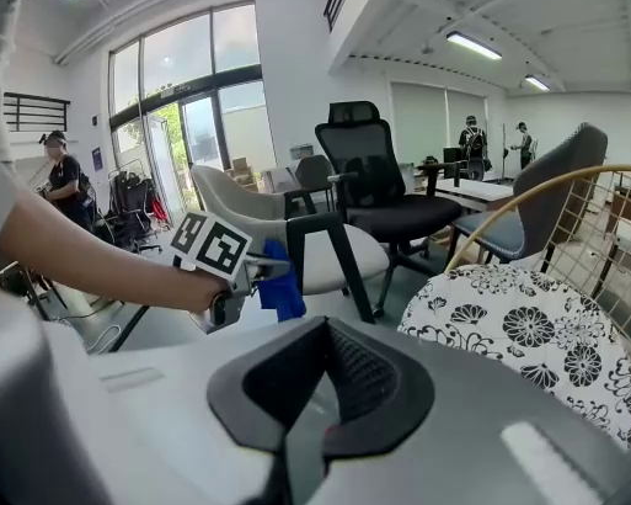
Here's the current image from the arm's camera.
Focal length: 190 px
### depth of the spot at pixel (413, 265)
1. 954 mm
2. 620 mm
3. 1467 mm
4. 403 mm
1.

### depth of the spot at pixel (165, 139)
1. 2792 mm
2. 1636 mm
1.

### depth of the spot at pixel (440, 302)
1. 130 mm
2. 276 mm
2.

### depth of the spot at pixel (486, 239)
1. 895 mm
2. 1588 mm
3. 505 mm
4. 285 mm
3.

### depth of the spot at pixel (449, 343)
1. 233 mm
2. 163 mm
1.

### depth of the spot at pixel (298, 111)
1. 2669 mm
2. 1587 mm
1.

